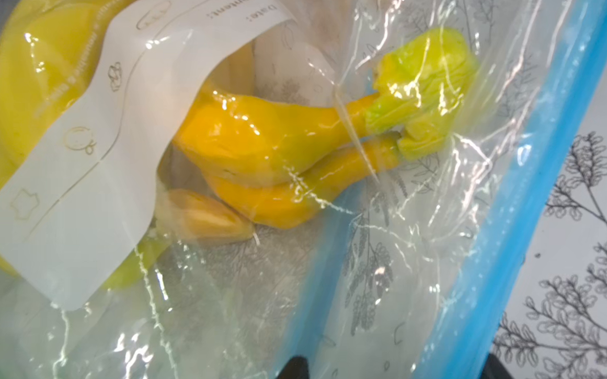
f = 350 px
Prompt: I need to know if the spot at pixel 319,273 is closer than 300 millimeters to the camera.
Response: yes

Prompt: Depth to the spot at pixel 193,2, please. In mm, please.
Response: 146 millimeters

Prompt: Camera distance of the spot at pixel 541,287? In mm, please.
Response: 104 millimeters

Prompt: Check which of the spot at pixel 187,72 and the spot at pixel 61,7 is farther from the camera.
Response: the spot at pixel 61,7

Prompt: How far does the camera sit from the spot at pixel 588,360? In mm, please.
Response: 91 millimeters

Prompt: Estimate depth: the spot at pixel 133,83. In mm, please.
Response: 143 millimeters

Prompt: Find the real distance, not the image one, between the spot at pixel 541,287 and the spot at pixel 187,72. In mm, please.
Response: 140 millimeters

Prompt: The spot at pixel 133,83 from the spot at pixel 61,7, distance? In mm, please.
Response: 59 millimeters

